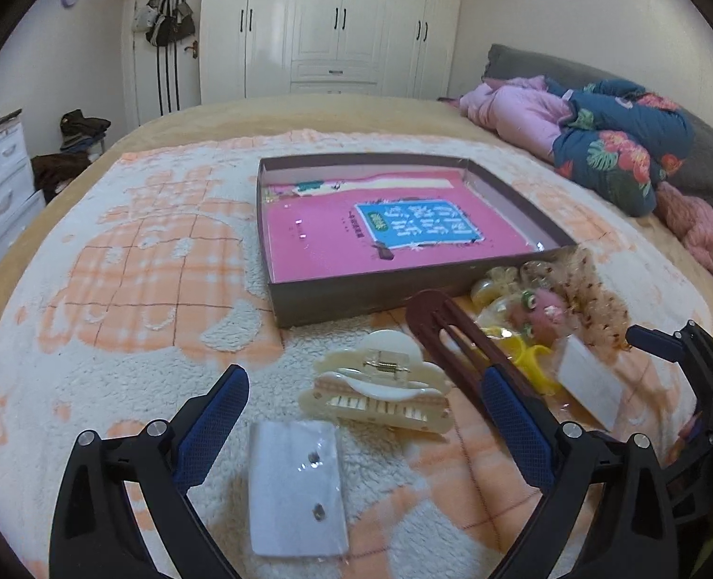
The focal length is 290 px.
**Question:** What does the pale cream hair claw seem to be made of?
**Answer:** It seems to be made of plastic, with a small metal spring.

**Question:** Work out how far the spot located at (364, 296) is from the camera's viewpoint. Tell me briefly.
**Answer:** Roughly 18.5 cm.

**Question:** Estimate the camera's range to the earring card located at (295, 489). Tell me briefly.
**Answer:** About 9.9 cm from the camera.

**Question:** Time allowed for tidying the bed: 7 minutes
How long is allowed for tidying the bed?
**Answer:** 7 minutes

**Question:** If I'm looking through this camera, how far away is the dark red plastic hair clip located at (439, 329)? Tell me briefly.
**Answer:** Looks like 16.4 cm.

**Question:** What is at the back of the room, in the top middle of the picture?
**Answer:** It is a set of white cupboards with dark handles.

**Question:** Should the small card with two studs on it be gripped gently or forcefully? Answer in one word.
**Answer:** Gently

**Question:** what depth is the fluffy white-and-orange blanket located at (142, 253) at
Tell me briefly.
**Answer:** It's about 22.0 cm away.

